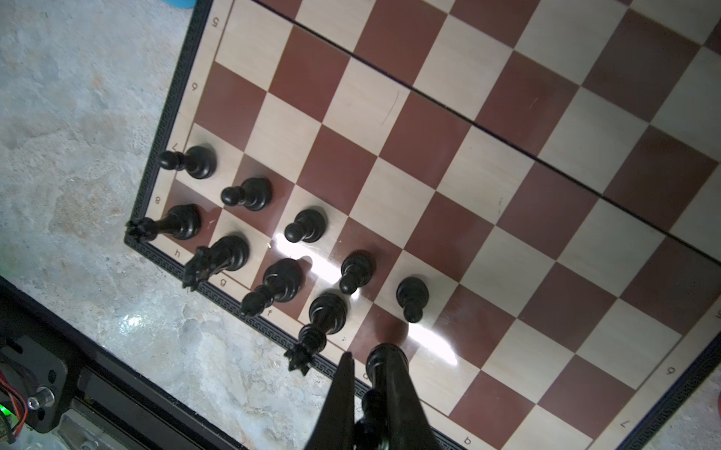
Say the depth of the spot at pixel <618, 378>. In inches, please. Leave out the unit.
4.7

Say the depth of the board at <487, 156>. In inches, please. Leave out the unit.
4.5

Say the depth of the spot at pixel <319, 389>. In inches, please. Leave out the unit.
6.3

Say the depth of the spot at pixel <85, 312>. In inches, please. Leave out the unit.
7.1

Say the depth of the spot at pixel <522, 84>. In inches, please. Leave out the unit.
4.3

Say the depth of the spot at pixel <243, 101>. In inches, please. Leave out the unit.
5.0

